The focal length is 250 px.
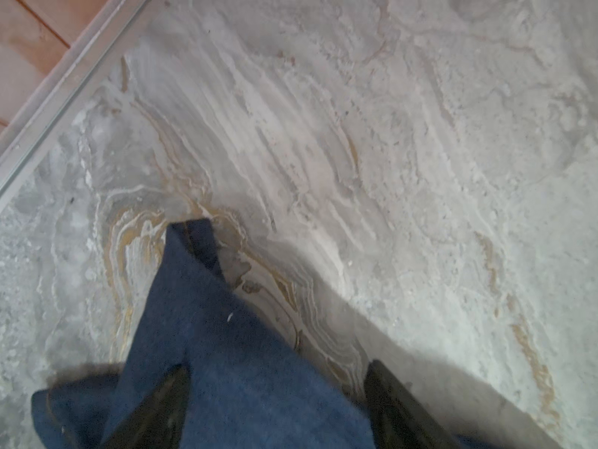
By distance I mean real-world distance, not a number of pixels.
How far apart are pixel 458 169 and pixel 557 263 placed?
7.8 cm

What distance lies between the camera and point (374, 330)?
0.478 feet

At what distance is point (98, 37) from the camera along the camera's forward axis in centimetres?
17.0

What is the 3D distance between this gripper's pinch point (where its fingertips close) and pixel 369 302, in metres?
0.073

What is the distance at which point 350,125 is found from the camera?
146mm

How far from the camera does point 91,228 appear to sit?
12.7 cm

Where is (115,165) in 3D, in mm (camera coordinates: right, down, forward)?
(-100, -30, 129)

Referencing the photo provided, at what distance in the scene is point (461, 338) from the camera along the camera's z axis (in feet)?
0.499

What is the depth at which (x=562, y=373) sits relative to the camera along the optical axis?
0.160 meters

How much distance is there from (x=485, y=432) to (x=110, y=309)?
224mm

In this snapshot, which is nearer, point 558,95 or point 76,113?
point 76,113

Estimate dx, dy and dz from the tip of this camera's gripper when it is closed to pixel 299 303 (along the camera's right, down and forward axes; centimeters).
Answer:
(0.9, -1.2, 4.8)

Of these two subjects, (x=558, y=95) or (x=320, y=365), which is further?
(x=558, y=95)

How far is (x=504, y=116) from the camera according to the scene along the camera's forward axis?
157 millimetres

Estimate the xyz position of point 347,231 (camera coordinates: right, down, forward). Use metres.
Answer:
(0.026, 0.004, 0.145)

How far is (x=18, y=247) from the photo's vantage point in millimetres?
122

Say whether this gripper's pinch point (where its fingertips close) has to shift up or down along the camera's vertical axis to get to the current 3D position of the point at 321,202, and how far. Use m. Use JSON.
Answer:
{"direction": "up", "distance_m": 0.065}

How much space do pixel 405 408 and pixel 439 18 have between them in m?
0.183

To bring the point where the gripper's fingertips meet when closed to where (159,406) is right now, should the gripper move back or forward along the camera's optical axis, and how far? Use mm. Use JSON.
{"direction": "back", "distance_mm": 25}

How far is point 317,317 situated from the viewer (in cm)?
14.2

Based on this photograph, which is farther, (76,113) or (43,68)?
(43,68)

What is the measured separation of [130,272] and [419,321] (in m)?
0.165

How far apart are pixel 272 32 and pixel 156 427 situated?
0.171 metres

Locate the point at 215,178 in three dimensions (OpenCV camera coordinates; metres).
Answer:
(-0.047, -0.023, 0.136)

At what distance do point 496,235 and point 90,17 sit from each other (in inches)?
11.64
